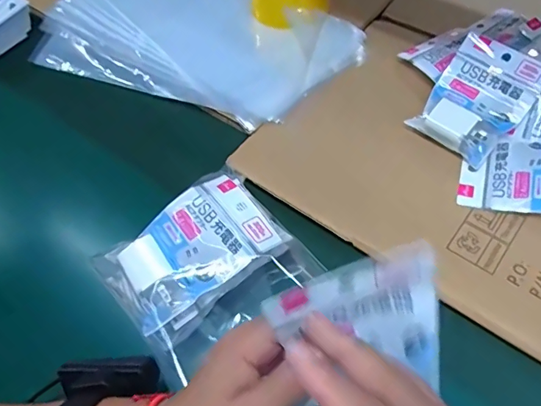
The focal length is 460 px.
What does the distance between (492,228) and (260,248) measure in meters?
0.227

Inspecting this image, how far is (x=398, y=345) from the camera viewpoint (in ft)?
0.901

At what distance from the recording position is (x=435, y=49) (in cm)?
54.7

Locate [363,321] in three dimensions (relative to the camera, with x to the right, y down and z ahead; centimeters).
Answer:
(5.6, 7.1, 27.2)

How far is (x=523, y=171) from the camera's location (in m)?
0.443

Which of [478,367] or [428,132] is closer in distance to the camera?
[478,367]

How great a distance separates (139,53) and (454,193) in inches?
17.22

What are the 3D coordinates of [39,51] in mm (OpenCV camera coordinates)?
(-324, -213, 664)

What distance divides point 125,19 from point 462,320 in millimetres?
565

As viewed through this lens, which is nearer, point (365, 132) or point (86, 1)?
point (365, 132)

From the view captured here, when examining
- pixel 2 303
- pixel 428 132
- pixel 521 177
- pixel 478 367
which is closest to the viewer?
pixel 478 367

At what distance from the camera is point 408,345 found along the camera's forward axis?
0.275m

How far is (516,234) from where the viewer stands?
16.69 inches

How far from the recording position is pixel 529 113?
470mm

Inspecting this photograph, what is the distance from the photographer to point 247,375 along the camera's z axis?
0.267 m

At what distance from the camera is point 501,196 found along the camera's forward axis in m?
0.439

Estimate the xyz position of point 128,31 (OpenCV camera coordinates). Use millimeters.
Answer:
(-192, -233, 637)

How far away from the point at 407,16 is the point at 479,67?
0.655 ft

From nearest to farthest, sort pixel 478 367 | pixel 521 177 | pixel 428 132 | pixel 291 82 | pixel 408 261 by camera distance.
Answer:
pixel 408 261 → pixel 478 367 → pixel 521 177 → pixel 428 132 → pixel 291 82

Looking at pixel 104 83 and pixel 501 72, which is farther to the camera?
pixel 104 83

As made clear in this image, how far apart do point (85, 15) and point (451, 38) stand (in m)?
0.504

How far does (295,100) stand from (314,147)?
70 millimetres

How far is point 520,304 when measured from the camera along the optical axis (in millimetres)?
385
